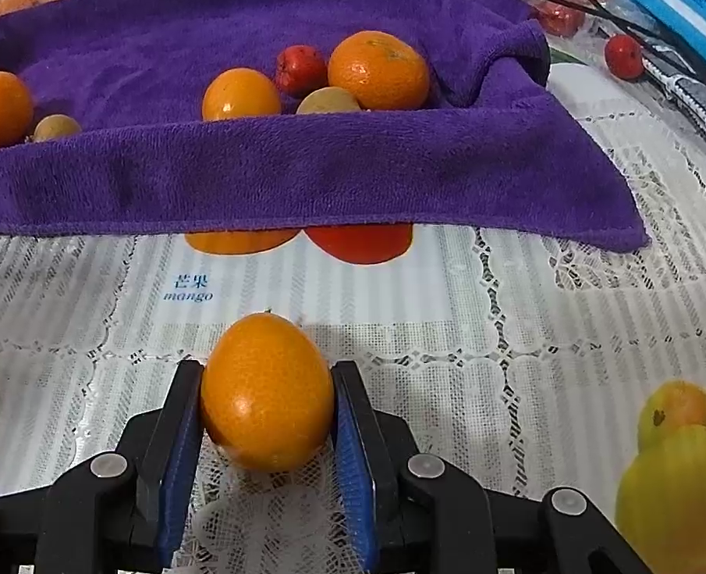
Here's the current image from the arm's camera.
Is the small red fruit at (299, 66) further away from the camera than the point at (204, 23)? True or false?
false
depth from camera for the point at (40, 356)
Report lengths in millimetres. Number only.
132
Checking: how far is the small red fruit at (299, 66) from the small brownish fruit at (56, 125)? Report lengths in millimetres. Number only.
111
